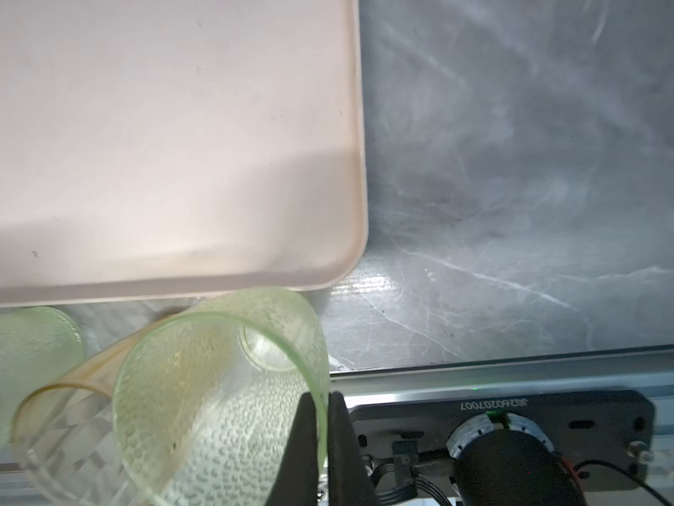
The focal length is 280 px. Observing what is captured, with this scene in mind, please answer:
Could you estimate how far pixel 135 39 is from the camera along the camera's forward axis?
150mm

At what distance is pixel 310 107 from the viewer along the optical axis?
0.511 feet

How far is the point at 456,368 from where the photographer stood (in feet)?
0.653

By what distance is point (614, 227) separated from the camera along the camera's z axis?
0.171 meters

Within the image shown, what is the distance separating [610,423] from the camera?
0.199m

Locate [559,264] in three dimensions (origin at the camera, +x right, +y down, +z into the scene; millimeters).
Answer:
(135, 6, 178)

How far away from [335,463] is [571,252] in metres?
0.184

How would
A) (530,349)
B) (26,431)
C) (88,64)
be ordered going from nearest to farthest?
(26,431) → (88,64) → (530,349)

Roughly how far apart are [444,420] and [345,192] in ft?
0.536

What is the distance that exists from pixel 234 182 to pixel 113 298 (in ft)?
0.348

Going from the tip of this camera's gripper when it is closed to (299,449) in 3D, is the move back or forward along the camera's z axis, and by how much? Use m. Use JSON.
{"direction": "back", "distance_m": 0.025}

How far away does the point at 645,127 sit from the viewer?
0.157 m

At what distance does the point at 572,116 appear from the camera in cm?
15.7

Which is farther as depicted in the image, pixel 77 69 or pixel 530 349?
pixel 530 349

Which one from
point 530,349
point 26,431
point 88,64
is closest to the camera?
point 26,431

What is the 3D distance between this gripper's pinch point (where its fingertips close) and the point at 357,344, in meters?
0.103

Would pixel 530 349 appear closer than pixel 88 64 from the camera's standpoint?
No

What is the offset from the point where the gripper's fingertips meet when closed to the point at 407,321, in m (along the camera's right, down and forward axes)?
(0.050, -0.006, 0.095)

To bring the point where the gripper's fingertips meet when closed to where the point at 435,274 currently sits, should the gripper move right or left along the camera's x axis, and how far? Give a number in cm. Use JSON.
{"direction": "right", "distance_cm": 6.6}

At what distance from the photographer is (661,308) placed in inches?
7.18

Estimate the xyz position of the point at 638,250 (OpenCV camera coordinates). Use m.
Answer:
(0.178, -0.002, 0.174)

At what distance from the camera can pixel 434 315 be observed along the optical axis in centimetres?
18.9

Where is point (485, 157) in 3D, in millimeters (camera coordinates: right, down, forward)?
(84, -52, 164)

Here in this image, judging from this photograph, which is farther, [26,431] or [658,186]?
[658,186]

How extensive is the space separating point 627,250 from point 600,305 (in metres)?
0.034

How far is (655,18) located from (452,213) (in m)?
0.129

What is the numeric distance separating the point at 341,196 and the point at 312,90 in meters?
0.056
